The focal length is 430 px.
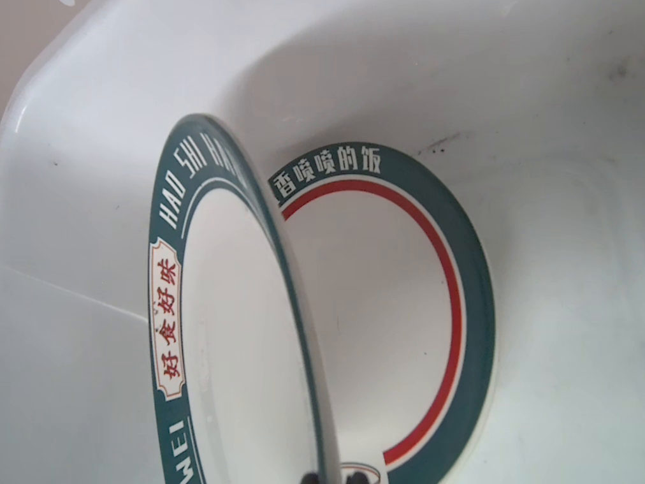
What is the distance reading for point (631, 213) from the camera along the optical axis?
0.551 ft

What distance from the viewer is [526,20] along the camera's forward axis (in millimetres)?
160

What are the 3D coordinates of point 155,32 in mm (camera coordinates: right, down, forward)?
(-65, -77, 172)

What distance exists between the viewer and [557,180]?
0.19 metres

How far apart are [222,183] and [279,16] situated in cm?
6.3

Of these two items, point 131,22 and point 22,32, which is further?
point 22,32

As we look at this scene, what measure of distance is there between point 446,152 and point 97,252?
0.19m

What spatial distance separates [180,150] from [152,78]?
0.166 ft

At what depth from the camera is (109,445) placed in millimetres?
227

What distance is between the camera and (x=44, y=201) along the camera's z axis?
223 mm

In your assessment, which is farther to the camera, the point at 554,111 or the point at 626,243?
the point at 554,111

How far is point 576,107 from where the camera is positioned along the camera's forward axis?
18.3cm

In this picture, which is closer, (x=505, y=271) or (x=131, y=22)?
(x=131, y=22)

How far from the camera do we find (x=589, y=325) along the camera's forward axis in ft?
0.56

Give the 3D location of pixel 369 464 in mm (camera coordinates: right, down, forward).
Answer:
(22, 97, 199)

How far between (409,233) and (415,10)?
0.09m

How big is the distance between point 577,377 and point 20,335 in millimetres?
249

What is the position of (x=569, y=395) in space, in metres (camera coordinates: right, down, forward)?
(0.101, 0.059, 0.171)

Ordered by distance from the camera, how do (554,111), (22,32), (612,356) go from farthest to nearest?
(22,32)
(554,111)
(612,356)

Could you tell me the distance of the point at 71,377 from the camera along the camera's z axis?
21.9 centimetres

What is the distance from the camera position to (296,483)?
15.8 centimetres

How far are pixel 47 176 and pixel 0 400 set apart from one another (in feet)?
0.34

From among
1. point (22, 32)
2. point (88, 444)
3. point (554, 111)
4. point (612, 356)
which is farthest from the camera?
point (22, 32)
